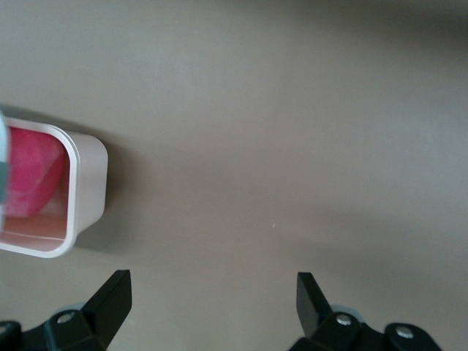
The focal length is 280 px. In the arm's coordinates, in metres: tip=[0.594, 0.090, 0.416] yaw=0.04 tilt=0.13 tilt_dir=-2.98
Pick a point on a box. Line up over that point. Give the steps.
Box: pixel (88, 183)
Spot straight below the gripper: (255, 179)
Offset right in the image ≈ -0.304 m
Offset up in the image ≈ 0.003 m
Image right, in the arm's axes = (cos(yaw), sin(yaw)) = (cos(0.04), sin(0.04)) = (0.999, 0.040)
Image up, in the arm's axes = (-sin(yaw), cos(yaw)) = (-0.040, 0.999)
Move = offset right × image right + offset up × image up = -0.304 × (0.999, 0.040) + 0.003 × (-0.040, 0.999) = (-0.304, -0.009) m
New position = tip + move = (0.594, 0.090) + (-0.304, -0.009) = (0.290, 0.081) m
Length of the move = √((-0.304)² + (-0.009)²) = 0.304 m
Lined up already (within 0.02 m)? 0.304 ≥ 0.02, so no
